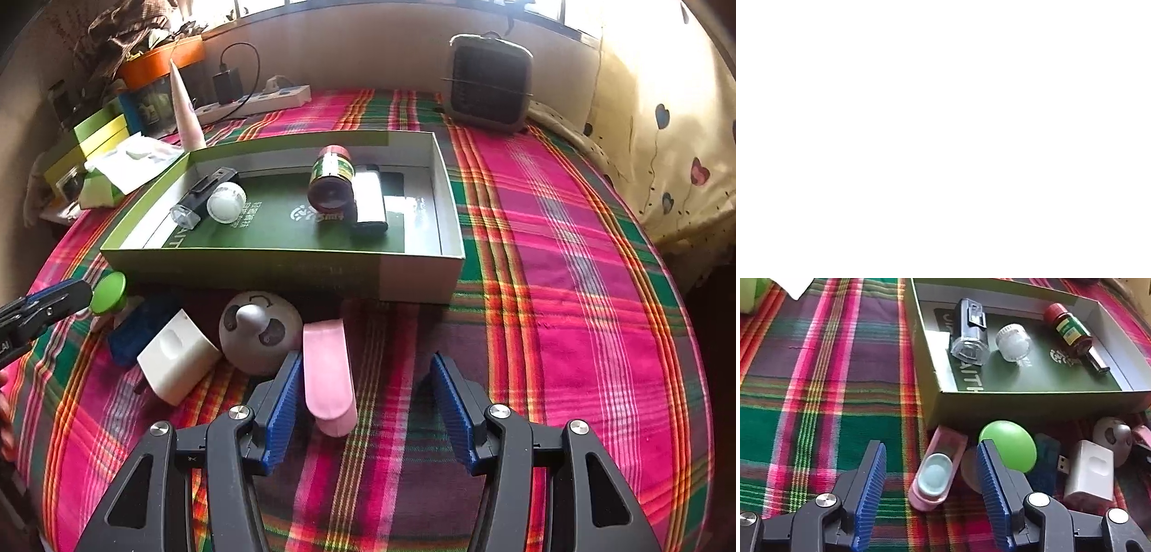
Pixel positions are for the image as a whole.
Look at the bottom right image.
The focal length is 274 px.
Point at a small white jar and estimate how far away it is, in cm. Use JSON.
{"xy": [1013, 343], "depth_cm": 20.9}
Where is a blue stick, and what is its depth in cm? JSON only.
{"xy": [1046, 466], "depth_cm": 14.7}
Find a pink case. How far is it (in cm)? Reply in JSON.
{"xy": [938, 473], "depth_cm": 12.4}
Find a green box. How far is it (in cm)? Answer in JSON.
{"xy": [1020, 406], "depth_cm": 15.9}
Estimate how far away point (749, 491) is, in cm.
11.4
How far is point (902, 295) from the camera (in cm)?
26.4
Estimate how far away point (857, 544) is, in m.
0.066
